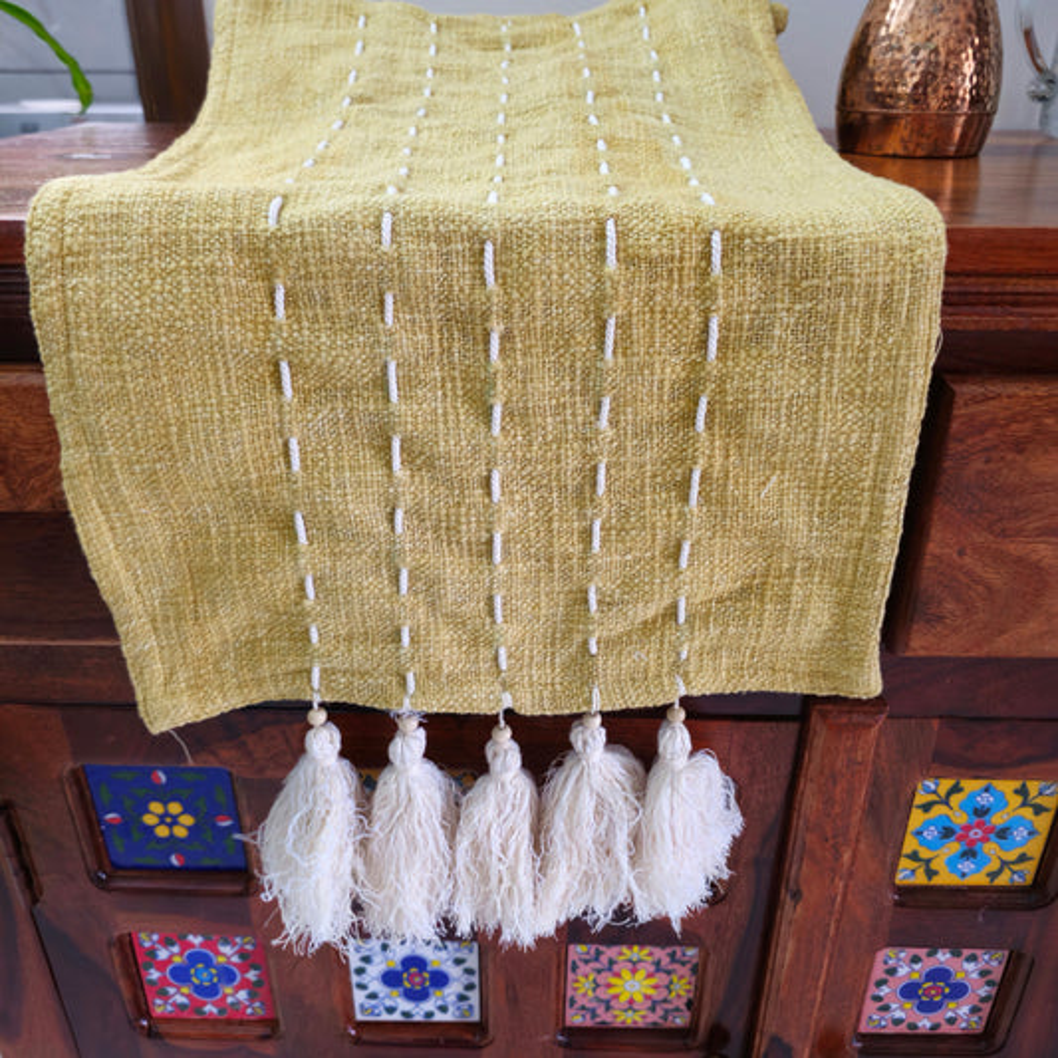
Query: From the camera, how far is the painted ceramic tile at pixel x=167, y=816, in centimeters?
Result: 67.6 centimeters
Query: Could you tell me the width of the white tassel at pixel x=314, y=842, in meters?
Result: 0.050 meters
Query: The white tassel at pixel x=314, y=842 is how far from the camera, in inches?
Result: 24.1 inches
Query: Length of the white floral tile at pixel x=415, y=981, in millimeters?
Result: 72 millimeters
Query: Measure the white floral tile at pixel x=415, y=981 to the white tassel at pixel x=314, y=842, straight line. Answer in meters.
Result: 0.161 meters
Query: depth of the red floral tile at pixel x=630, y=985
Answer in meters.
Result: 0.723 meters
